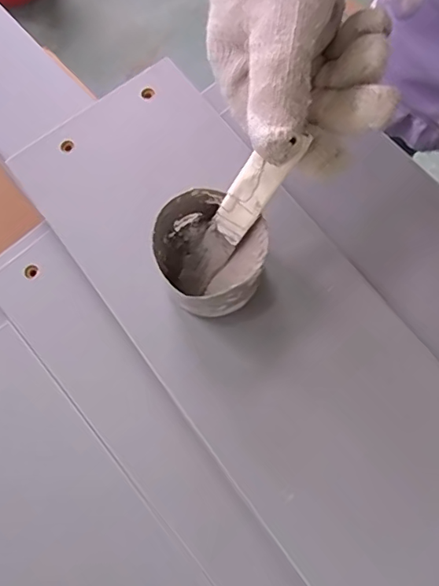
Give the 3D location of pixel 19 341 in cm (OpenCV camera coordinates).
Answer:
(-12.3, 2.9, 32.4)

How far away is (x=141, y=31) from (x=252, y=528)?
1.17 metres

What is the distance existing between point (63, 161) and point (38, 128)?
35.63 inches

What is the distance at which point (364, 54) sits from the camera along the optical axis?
23.5 cm

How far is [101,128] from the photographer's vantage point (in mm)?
339

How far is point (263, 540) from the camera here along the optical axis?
361mm

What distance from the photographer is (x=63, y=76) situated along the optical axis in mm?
1133

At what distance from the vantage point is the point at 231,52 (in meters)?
0.23

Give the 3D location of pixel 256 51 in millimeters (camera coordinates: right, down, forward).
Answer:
(16, -100, 213)

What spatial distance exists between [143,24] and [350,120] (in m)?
1.15

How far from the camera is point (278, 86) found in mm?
212

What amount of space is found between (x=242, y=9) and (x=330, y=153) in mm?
77

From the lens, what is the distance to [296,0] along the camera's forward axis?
0.20 metres

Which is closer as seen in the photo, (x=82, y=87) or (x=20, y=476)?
(x=20, y=476)

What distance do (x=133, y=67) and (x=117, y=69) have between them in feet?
0.12

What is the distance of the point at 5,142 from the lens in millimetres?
1108

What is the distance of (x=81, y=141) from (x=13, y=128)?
0.89 m

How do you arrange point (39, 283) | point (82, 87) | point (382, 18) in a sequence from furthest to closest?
point (82, 87) → point (39, 283) → point (382, 18)

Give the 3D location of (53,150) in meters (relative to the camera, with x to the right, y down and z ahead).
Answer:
(-0.107, -0.092, 0.332)

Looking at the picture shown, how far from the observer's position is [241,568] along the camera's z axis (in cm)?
38.0

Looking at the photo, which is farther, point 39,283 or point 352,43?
point 39,283

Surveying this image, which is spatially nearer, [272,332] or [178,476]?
[272,332]

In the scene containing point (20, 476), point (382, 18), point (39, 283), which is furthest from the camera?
point (20, 476)
